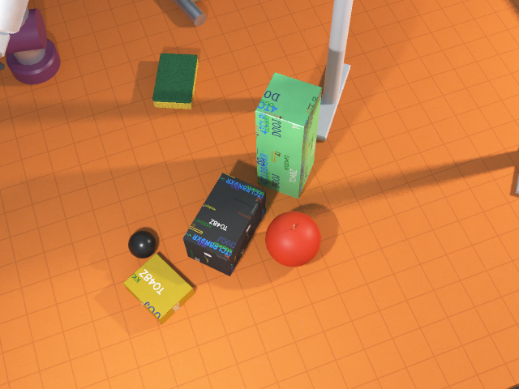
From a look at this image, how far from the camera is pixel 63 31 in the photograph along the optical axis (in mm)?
1240

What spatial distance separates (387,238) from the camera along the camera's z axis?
3.415 feet

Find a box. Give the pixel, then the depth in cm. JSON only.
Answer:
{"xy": [286, 134], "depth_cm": 92.1}

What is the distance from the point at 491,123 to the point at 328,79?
0.292m

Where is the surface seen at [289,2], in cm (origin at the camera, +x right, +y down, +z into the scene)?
(5.7, -36.1, 126.5)

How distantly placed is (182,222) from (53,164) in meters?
0.244

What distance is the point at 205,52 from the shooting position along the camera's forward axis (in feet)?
3.980

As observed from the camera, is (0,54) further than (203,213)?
No

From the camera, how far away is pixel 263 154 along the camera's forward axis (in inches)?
39.13

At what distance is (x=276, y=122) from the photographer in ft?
2.974

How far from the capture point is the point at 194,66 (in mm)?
1169

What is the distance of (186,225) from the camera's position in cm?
105.6

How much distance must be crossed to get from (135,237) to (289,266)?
0.768ft

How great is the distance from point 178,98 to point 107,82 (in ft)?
0.472

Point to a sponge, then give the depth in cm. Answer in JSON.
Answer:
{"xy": [175, 81], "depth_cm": 115.4}

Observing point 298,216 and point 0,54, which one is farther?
point 298,216

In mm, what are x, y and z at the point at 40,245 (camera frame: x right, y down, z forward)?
(-338, 78, 1044)

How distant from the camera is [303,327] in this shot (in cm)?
97.9

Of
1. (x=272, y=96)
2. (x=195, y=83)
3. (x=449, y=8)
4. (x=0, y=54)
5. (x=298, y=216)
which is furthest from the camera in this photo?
(x=449, y=8)
